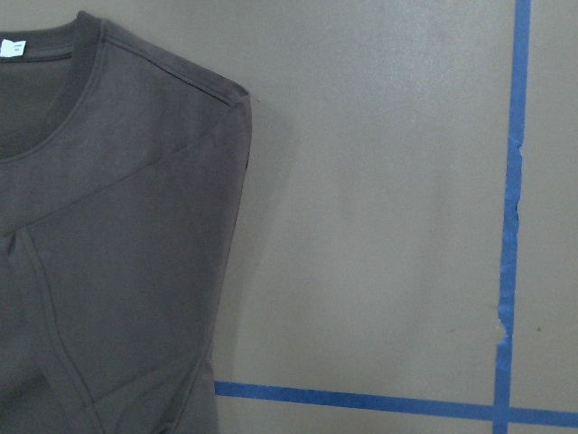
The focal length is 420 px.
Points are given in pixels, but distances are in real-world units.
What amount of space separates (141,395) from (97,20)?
26.6 centimetres

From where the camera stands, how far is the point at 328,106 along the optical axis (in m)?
0.289

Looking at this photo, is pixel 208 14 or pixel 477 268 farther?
pixel 208 14

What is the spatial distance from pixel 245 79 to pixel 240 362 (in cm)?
19.8

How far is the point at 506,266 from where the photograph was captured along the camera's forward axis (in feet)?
0.903

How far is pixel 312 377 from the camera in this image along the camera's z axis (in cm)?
28.3

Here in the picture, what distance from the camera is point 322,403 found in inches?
11.10

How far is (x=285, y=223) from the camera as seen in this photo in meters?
0.289

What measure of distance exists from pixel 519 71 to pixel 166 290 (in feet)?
0.928

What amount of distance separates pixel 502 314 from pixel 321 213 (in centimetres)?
13.6

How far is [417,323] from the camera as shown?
0.279 meters

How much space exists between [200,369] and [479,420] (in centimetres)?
18.8

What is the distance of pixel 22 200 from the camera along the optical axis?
30.3cm

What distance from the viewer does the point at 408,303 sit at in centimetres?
28.0

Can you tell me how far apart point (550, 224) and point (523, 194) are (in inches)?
1.02

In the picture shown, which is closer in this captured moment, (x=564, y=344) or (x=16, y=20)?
(x=564, y=344)

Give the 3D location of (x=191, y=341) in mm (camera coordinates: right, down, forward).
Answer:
(-69, 87, 290)

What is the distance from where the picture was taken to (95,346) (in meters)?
0.292

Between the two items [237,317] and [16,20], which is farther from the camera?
[16,20]

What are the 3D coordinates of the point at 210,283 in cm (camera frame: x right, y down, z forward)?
(-5.5, 4.7, 29.0)

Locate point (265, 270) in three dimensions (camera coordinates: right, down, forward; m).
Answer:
(-0.017, 0.038, 0.289)
